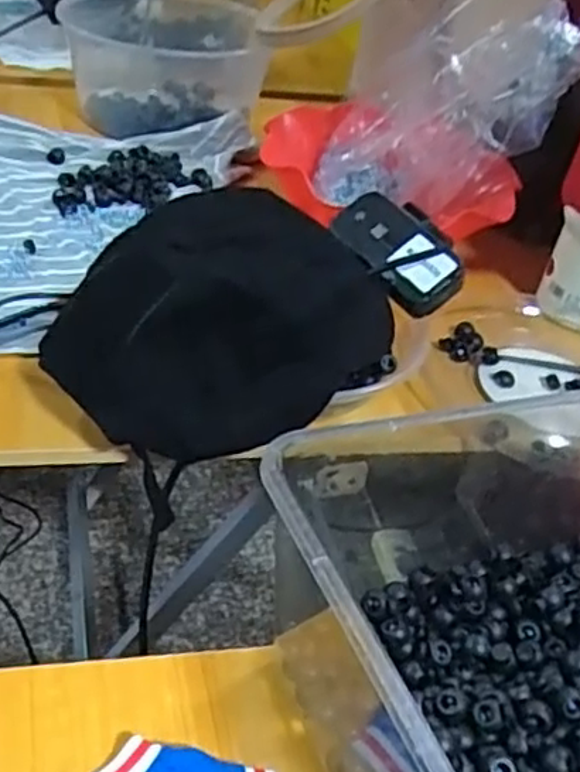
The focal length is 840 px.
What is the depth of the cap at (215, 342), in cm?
49.9
